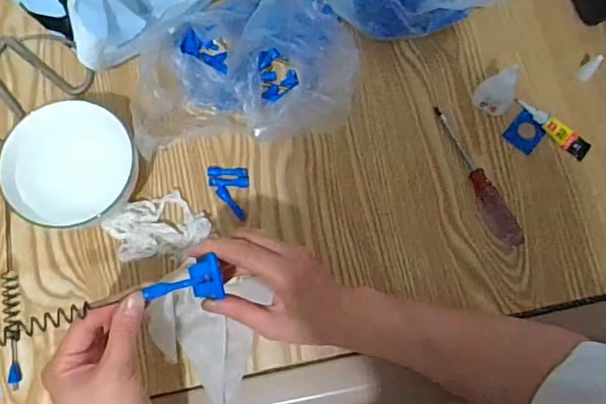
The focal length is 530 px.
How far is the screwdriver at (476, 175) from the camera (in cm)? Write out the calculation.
Edge pixels: (434, 108), (517, 247)
Physical size parallel to the image plane ≈ 15.3 cm
Size in pixels = √((517 − 434)² + (247 − 108)²) = 162 px
Distance = focal length × physical size ÷ size in pixels = 530 × 15.3 ÷ 162 = 50.1 cm
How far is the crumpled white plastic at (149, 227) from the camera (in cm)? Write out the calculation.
Edge pixels: (112, 239), (206, 217)
Physical size parallel to the image plane ≈ 8.9 cm
Size in pixels = √((206 − 112)² + (239 − 217)²) = 97 px
Distance = focal length × physical size ÷ size in pixels = 530 × 8.9 ÷ 97 = 48.6 cm
